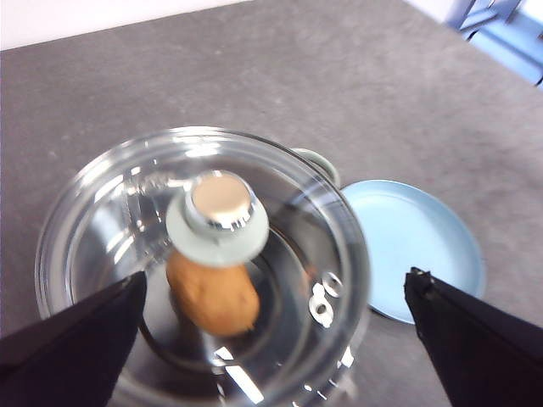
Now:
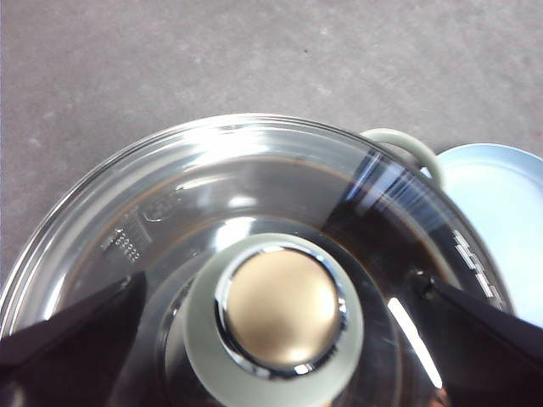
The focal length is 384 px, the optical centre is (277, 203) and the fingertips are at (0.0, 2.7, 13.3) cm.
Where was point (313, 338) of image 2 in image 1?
[236, 208]
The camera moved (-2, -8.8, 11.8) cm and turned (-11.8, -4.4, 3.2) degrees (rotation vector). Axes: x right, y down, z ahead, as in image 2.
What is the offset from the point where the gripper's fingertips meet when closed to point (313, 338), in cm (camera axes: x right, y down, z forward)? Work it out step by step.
Match in image 1: (236, 208)
Lens distortion: small
Corrected for the turn = (236, 208) rotated by (11.8, 4.4, -3.2) degrees = (263, 130)
Disparity in y = 130 − 338 = -208 px
Pixels from centre = 130 − 203 = -73 px
Depth = (focal length × move down − pixels from centre × move ahead) / disparity = (384 × (-8.8) − (-73) × 11.8) / (-208) = (-3379.2 − (-861.4)) / (-208) = -2517.8 / (-208) = 12.1 cm
Right of the camera = (x − centre x) × depth / focal length = (313 − 277) × 12.1 / 384 = 1.1 cm
Down from the camera = (y − centre y) × depth / focal length = (338 − 203) × 12.1 / 384 = 4.3 cm
Offset = (right, down, depth) − fingertips = (1.1, 4.3, 12.1) − (0.0, 2.7, 13.3) = (1.1, 1.6, -1.2) cm
Between the fingers? maybe
